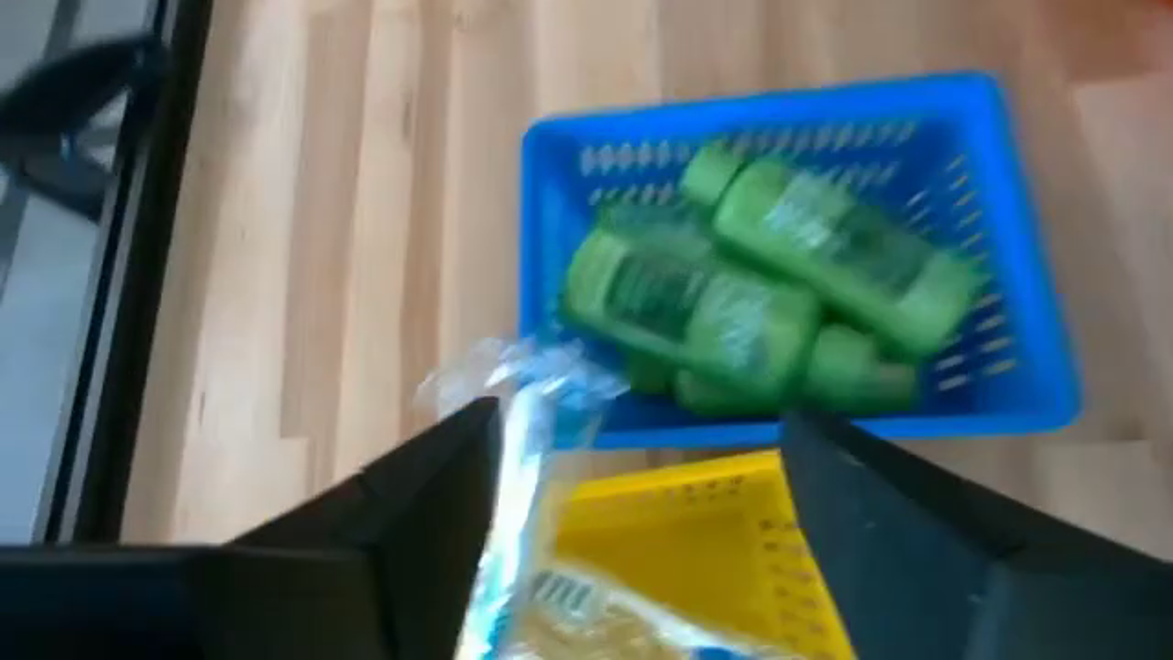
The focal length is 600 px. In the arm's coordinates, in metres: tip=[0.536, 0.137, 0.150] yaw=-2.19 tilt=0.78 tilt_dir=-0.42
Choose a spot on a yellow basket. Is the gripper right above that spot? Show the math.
Yellow basket: pixel (688, 561)
Where the gripper would land: (668, 489)
Error right in the image ~ 0.002 m
Error up in the image ~ -0.017 m
Image right, in the arm's axes = (cos(yaw), sin(yaw)) = (cos(-2.19), sin(-2.19)) = (-0.580, -0.814)
Image up, in the arm's axes = (-sin(yaw), cos(yaw)) = (0.814, -0.580)
Move = error right * image right + error up * image up = 0.002 * (-0.580, -0.814) + (-0.017) * (0.814, -0.580) = (-0.015, 0.008) m
Goal = tip + move = (0.536, 0.137) + (-0.015, 0.008) = (0.521, 0.145) m
Length of the move = sqrt((-0.015)**2 + 0.008**2) = 0.017 m
Lined up (within 0.02 m)? 0.017 < 0.02, so yes
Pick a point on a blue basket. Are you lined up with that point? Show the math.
Blue basket: pixel (1027, 349)
Where the gripper would land: (668, 489)
Error right in the image ~ 0.100 m
Error up in the image ~ 0.034 m
Image right, in the arm's axes = (cos(yaw), sin(yaw)) = (cos(-2.19), sin(-2.19)) = (-0.580, -0.814)
Image up, in the arm's axes = (-sin(yaw), cos(yaw)) = (0.814, -0.580)
Move = error right * image right + error up * image up = 0.100 * (-0.580, -0.814) + 0.034 * (0.814, -0.580) = (-0.030, -0.101) m
Goal = tip + move = (0.536, 0.137) + (-0.030, -0.101) = (0.506, 0.036) m
Length of the move = sqrt((-0.030)**2 + (-0.101)**2) = 0.105 m
Lined up (within 0.02 m)? 0.105 >= 0.02, so no
